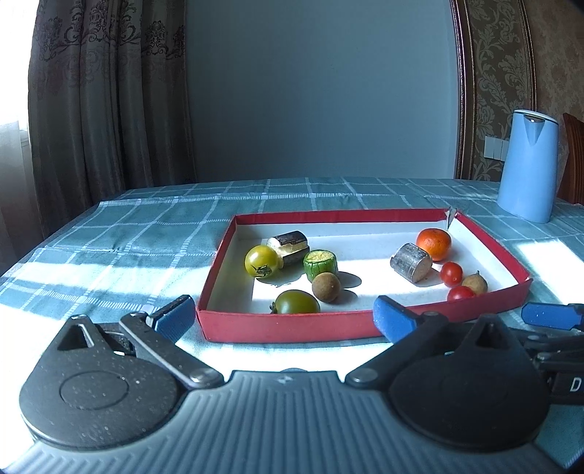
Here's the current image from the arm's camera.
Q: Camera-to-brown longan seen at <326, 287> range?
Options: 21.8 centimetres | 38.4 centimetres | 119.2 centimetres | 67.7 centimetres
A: 21.8 centimetres
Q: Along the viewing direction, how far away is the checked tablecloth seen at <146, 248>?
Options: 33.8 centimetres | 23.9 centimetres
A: 33.8 centimetres
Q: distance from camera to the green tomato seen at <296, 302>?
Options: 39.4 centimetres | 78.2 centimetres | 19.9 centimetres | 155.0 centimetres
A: 19.9 centimetres
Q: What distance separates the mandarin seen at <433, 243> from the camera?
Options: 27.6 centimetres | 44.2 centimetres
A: 27.6 centimetres
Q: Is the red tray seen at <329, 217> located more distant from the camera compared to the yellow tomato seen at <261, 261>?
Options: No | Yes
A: Yes
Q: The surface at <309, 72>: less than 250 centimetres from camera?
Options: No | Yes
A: Yes
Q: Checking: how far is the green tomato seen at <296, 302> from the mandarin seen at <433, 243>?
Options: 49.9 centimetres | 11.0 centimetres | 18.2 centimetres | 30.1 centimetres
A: 18.2 centimetres
